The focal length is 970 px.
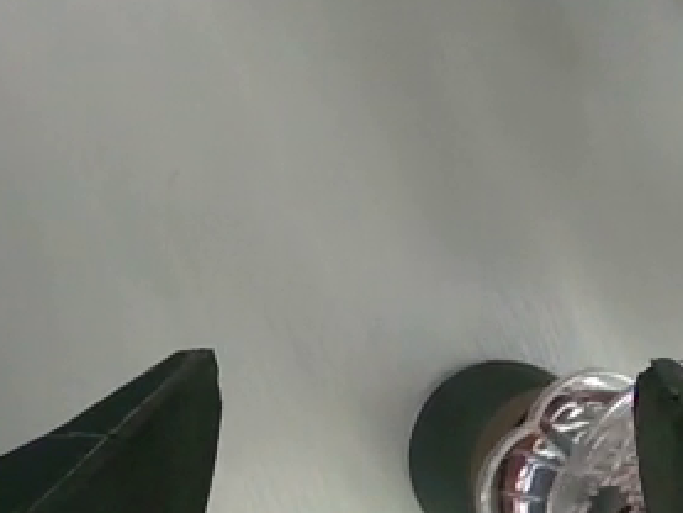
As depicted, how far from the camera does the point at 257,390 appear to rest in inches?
17.29

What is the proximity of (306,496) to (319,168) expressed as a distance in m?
0.15

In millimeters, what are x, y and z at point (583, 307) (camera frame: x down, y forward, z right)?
(25, 467, 119)

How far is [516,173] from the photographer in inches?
18.43

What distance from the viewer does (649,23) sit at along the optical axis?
19.18 inches

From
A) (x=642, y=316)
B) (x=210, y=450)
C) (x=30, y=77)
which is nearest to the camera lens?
(x=210, y=450)

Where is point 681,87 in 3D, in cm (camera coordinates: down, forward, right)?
(-8.7, 48.7, 17.6)

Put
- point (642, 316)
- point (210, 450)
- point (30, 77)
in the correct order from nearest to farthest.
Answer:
point (210, 450) < point (30, 77) < point (642, 316)

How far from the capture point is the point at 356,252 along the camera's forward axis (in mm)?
452

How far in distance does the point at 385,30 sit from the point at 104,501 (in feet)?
1.28

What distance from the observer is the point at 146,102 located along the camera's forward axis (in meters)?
0.44

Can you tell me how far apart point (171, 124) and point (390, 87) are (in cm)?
10.4

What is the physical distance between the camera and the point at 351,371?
1.465 feet

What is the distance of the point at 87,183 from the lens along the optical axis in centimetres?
43.6

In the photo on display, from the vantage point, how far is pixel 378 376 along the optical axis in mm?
448

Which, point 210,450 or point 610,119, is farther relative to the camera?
point 610,119

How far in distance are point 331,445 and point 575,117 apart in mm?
201

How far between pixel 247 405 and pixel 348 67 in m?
0.17

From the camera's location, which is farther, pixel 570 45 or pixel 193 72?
pixel 570 45

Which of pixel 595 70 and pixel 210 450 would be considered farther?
pixel 595 70

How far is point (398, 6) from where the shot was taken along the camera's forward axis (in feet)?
1.53

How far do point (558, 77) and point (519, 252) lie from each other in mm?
91

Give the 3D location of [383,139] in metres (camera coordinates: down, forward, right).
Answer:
(-0.056, 0.459, 0.021)
